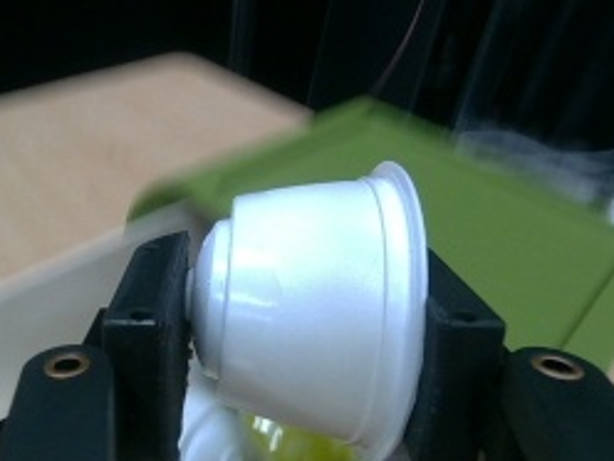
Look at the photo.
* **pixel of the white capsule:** (313,313)
